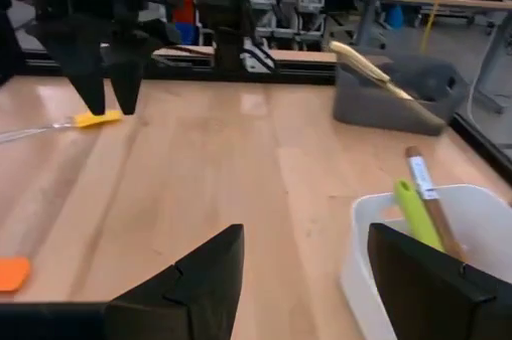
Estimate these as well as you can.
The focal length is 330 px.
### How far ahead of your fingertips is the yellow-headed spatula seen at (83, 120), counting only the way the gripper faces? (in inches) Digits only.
13.7

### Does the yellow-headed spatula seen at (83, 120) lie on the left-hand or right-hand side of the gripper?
left

